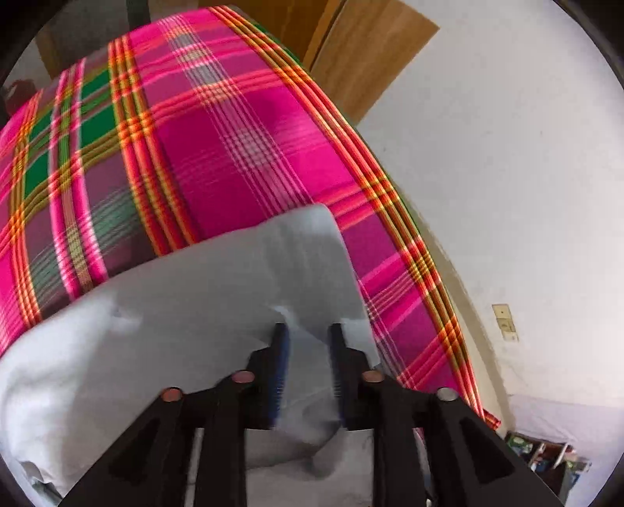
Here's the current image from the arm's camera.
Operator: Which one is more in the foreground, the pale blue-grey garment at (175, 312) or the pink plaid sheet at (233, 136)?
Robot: The pale blue-grey garment
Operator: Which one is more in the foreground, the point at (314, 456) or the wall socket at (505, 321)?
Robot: The point at (314, 456)
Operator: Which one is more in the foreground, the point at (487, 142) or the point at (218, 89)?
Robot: The point at (218, 89)
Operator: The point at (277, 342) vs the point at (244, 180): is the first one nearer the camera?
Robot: Yep
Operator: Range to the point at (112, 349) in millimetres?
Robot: ~99mm
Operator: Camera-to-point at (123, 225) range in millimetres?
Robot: ~112mm
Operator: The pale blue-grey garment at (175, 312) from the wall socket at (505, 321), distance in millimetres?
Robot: ~1251mm
